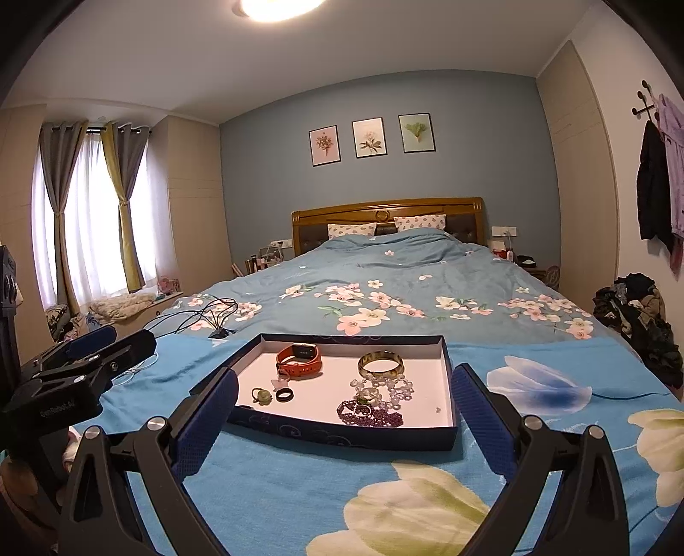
Seen from the camera, the bright blue floral blanket at 300,491 lies at a depth of 17.1 centimetres.
Taking depth into account, the spot at 291,299 and the small green pendant at 261,395 are 58.1 centimetres apart.
The depth of the small green pendant at 261,395 is 29.5 centimetres.
The distance between the lens and the shallow dark blue box at 342,434 is 21.5 centimetres.
Comparing the spot at 502,273 and the pale star-shaped charm at 281,384, the more distant object is the spot at 502,273.
In the depth comparison of the spot at 286,280 and the spot at 363,109, the closer one is the spot at 286,280.
The z-distance from the camera to the spot at 366,220 is 228.9 centimetres.
The spot at 352,86 appears at a camera distance of 200.1 centimetres.
